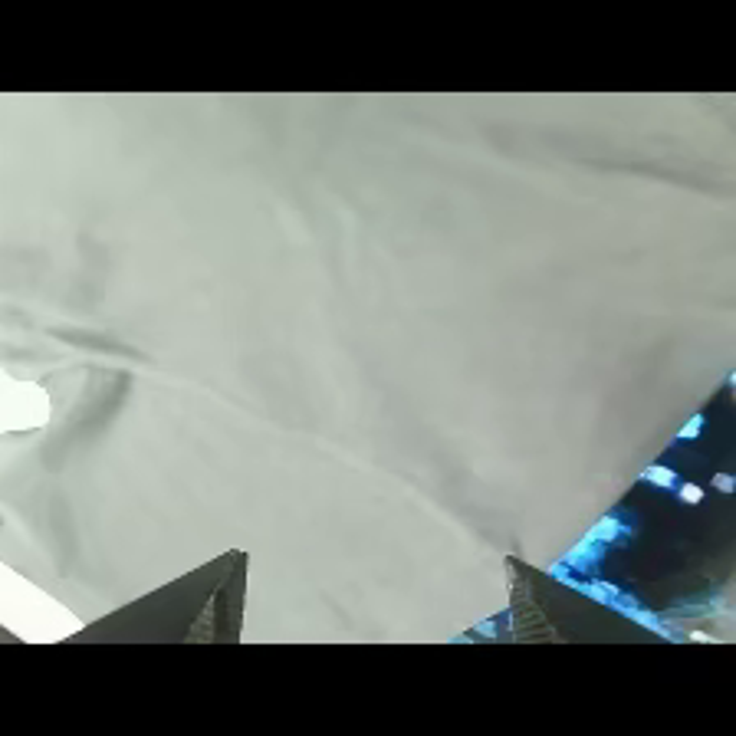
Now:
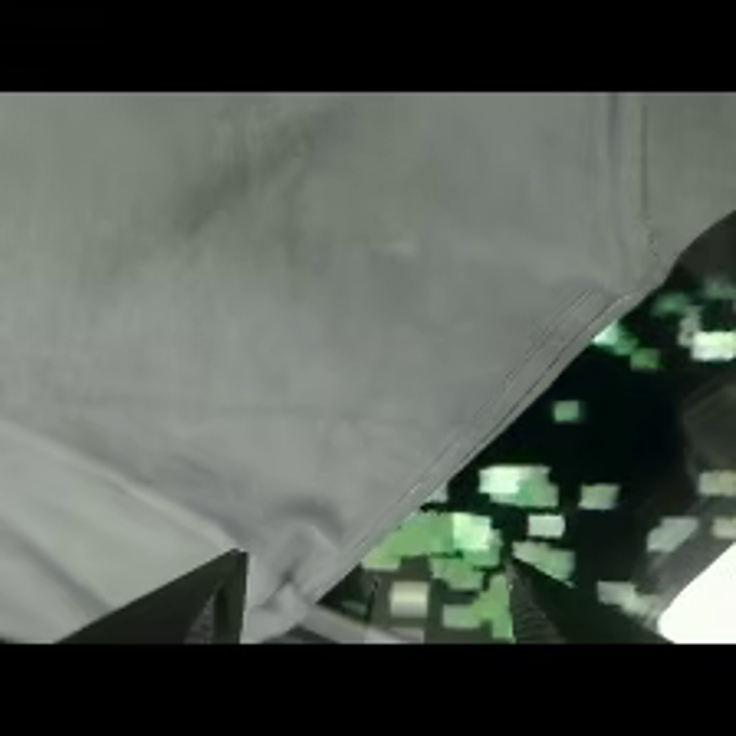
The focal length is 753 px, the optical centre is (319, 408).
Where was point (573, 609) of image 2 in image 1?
on the gripper
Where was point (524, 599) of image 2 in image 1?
on the gripper
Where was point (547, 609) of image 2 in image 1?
on the gripper
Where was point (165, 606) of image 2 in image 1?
on the gripper
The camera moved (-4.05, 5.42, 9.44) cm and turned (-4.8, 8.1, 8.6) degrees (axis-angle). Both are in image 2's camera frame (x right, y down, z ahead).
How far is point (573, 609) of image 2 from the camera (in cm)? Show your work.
In image 1: it moves with the camera, so can't triangulate
Depth by eye: about 13.1 cm
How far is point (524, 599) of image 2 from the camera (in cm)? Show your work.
In image 1: it moves with the camera, so can't triangulate
Depth by eye: about 14.6 cm
